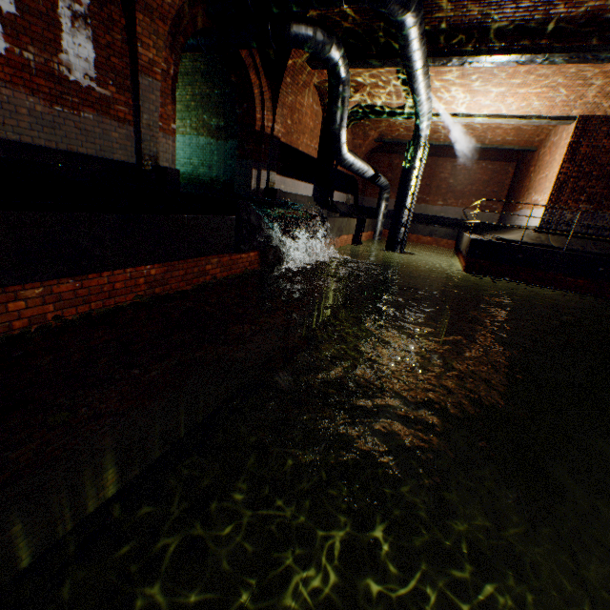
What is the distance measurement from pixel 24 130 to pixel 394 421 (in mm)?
10160

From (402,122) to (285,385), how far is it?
1415cm

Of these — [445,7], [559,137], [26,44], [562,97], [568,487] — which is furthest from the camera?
[559,137]

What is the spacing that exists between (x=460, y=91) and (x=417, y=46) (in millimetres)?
4835

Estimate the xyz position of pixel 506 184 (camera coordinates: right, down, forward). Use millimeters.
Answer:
(13084, -7826, 19797)

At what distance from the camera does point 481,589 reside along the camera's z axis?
5.05m

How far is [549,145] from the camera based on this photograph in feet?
42.7

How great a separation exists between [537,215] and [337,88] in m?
9.47

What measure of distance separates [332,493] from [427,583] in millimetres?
2074

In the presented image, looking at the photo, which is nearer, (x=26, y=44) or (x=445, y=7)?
(x=26, y=44)

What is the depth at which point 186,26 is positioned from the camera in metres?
6.44

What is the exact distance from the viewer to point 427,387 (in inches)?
416

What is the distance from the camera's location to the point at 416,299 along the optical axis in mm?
20562

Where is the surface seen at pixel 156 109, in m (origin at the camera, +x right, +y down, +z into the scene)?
(-2.95, -3.89, 6.06)

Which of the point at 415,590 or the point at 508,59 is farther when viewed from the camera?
the point at 508,59

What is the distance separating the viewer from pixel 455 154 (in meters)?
20.0

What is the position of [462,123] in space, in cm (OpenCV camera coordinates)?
(728, -838, 1407)

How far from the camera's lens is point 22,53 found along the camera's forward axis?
14.0 feet

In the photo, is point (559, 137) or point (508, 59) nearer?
point (508, 59)

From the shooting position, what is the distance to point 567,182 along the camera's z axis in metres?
11.0

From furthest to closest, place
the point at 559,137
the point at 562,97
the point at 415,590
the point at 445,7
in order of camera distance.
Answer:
the point at 559,137 > the point at 562,97 > the point at 445,7 > the point at 415,590

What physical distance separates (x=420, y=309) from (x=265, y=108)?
13.8m

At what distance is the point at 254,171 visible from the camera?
9906 mm
